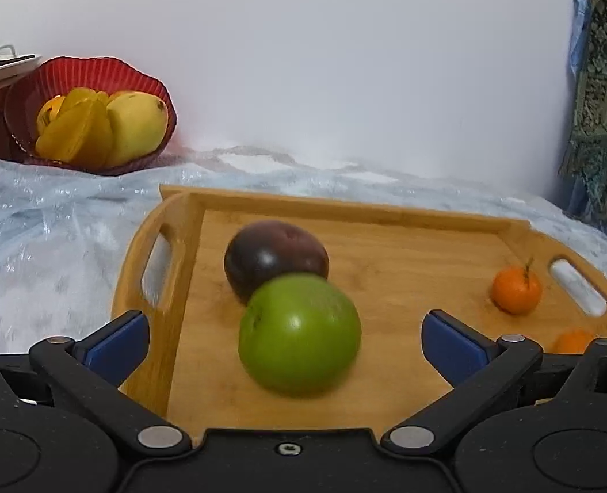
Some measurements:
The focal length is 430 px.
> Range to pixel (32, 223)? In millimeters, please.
About 316 mm
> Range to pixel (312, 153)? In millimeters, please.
About 681 mm
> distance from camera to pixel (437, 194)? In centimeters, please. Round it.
About 55 cm
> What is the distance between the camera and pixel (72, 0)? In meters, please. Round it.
About 0.50 m
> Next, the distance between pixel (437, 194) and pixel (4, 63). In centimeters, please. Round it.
About 64 cm
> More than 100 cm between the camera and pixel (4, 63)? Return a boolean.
False
